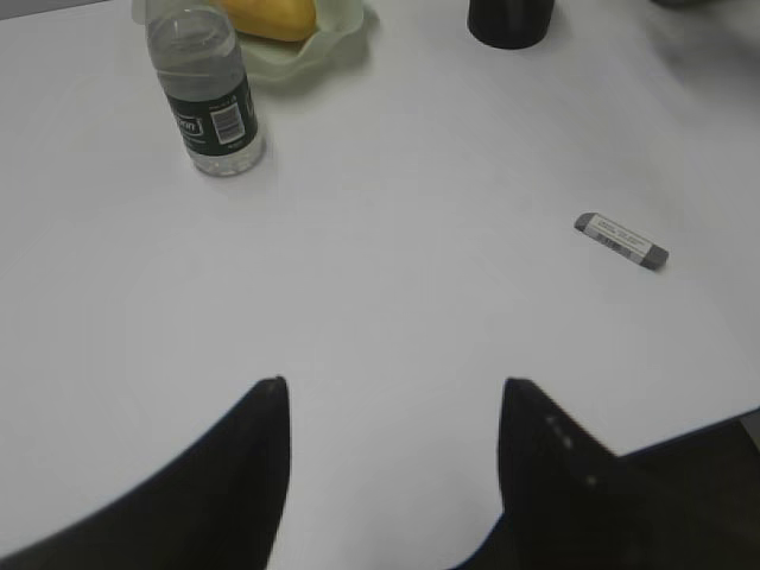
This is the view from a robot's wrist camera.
[INFO] the eraser near column 600, row 228 distance from fingertips (inches): 14
